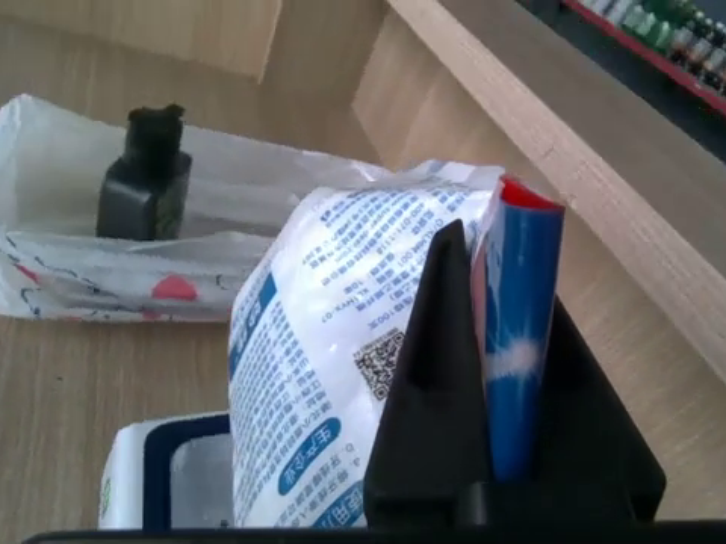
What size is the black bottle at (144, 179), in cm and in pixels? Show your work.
Physical size: about 8.7 cm
Edge pixels: (135, 239), (157, 109)
Size in the image = sqrt((157 - 135)^2 + (239 - 109)^2) = 132 px
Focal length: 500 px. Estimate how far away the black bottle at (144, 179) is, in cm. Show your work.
Depth = focal length * physical size / size in the image = 500 * 8.7 / 132 = 33.0 cm
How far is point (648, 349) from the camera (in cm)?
36.3
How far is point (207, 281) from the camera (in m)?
0.338
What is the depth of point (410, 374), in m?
0.080
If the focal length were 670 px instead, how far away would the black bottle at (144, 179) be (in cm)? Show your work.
Depth = focal length * physical size / size in the image = 670 * 8.7 / 132 = 44.2 cm
